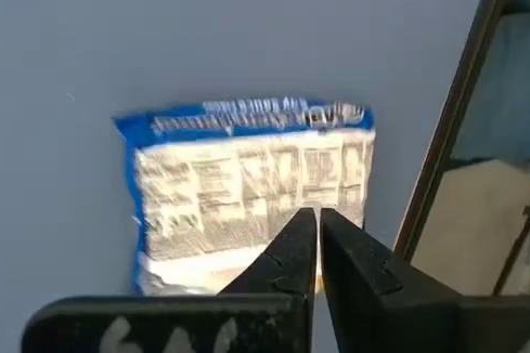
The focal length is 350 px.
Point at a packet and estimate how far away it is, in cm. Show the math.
Location: (240, 184)
Endpoints: (135, 205), (368, 179)
Size in the image = √((368 − 135)² + (205 − 179)²) = 234 px
Real size ≈ 11.4 cm
Depth = focal length × real size ÷ size in the image = 350 × 11.4 ÷ 234 = 17.1 cm
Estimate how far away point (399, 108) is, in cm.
21.6
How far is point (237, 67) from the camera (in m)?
0.17
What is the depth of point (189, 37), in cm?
15.9
